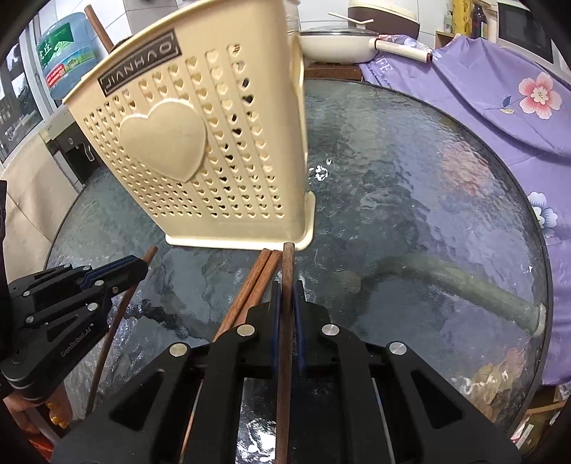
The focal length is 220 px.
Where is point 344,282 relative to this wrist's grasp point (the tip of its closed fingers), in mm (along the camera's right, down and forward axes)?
(39, -1, 13)

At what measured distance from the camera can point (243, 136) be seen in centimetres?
8.9

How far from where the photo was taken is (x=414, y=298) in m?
0.125

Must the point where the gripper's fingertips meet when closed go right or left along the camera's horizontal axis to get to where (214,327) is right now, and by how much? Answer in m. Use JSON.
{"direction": "left", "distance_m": 0.049}

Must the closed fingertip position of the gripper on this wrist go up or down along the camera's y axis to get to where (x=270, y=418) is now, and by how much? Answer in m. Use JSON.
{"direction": "down", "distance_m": 0.074}

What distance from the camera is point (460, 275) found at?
0.126m

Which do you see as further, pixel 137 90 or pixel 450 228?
pixel 450 228

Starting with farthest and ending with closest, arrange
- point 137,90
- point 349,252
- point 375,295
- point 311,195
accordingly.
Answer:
point 311,195, point 349,252, point 375,295, point 137,90

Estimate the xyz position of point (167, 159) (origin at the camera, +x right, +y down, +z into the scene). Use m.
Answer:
(-0.064, -0.039, 0.102)

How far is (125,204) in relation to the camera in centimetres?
24.6

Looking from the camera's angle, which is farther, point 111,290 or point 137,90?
point 111,290

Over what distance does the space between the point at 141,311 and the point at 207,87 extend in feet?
0.567

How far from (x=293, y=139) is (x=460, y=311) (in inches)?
6.13

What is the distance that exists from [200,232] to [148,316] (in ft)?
0.276

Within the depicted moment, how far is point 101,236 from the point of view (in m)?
0.217

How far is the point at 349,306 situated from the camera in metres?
0.132

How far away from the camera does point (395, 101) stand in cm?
31.9

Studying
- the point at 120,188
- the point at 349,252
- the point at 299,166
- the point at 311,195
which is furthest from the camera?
the point at 120,188

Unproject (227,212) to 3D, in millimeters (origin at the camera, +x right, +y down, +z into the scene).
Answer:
(-37, -12, 138)

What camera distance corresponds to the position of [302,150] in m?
0.106

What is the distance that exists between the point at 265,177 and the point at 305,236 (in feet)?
0.211

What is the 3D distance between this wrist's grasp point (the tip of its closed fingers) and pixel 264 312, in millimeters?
40

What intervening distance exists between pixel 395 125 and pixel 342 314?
27.2cm

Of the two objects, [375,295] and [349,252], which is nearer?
[375,295]

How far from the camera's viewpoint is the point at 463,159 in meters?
0.203

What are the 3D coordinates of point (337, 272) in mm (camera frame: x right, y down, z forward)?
(36, 29, 148)
